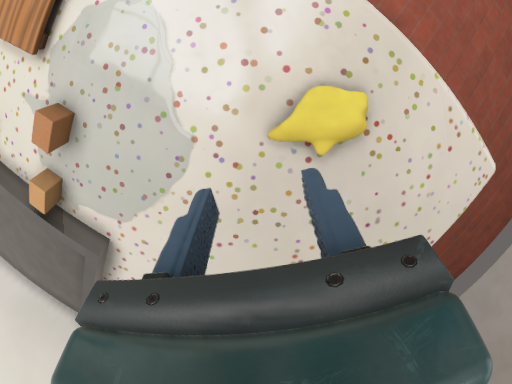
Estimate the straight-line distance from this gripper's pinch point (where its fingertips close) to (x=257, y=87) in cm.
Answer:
15.9

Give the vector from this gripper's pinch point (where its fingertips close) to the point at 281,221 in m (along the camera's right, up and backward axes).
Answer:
(0.035, -0.042, -0.194)

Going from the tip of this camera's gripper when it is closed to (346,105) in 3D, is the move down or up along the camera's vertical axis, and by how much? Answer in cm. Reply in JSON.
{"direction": "up", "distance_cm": 9.5}

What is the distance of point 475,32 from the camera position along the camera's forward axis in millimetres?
790

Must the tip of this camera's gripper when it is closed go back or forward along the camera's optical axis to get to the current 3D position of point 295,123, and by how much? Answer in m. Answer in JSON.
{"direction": "forward", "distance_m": 0.106}

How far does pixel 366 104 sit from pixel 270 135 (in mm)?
118

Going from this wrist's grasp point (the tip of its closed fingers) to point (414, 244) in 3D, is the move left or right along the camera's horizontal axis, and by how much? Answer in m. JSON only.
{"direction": "right", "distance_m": 0.043}

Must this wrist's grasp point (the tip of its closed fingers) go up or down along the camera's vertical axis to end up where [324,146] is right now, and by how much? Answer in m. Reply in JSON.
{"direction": "up", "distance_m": 0.052}

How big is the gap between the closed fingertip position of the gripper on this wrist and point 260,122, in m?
0.151

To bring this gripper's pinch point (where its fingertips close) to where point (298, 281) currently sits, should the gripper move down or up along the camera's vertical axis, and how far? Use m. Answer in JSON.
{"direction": "down", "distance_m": 0.022}

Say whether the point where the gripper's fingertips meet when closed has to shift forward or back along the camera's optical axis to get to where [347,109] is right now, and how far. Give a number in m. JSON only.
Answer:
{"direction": "forward", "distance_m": 0.095}

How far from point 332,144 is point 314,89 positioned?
0.066 m

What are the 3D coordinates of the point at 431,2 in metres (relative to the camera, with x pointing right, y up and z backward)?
(0.903, 0.975, -0.765)

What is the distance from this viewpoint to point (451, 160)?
0.956 feet

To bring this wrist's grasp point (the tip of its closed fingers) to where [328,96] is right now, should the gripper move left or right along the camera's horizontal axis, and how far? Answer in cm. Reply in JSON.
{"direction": "right", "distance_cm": 7.8}

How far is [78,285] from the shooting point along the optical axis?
444 millimetres

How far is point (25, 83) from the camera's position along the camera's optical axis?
0.238m

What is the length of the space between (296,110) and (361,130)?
7.9cm

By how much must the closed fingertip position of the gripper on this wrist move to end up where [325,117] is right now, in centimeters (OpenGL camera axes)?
(7.4, 8.1, -10.0)

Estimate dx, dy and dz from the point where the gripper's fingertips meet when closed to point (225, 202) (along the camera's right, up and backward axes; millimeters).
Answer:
(-43, -14, -181)
